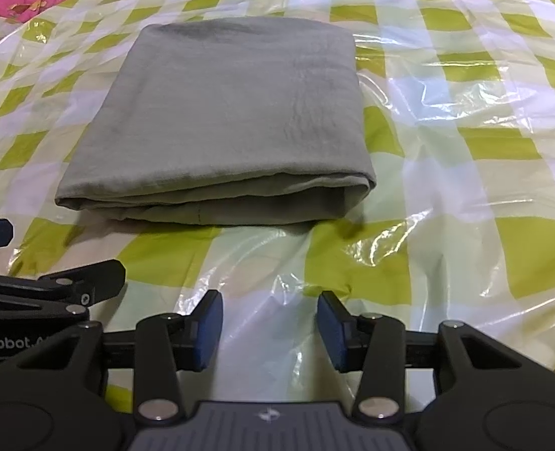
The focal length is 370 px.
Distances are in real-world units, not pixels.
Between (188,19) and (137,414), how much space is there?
522 millimetres

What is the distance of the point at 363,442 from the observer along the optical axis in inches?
1.87

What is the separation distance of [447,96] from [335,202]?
17.3cm

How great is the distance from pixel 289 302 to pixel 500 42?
0.365m

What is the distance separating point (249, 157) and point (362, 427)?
0.178 m

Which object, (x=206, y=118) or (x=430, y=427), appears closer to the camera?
(x=430, y=427)

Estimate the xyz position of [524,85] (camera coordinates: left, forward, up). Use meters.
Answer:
(-0.234, 0.278, 0.128)

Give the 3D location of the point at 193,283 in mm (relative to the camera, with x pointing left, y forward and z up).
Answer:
(44, 190, -30)

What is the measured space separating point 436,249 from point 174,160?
16.1cm

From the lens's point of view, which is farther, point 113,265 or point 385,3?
point 385,3

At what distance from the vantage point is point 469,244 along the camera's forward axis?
0.185 metres

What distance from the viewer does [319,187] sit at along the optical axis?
20.6 centimetres

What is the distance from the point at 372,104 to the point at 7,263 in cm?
31.7

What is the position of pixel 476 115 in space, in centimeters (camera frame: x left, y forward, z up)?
(-16.6, 26.9, 8.9)

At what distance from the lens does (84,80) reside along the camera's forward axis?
0.373 m

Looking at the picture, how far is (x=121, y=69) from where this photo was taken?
0.289 metres

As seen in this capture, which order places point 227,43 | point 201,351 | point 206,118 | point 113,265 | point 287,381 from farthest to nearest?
point 227,43
point 206,118
point 113,265
point 287,381
point 201,351

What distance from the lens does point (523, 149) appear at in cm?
23.3

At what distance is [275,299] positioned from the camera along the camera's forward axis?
0.178 metres

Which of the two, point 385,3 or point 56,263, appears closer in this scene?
point 56,263

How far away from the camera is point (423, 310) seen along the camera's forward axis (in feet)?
0.555

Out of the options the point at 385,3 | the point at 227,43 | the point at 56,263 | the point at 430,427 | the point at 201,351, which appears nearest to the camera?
the point at 430,427

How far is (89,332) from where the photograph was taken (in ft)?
0.274
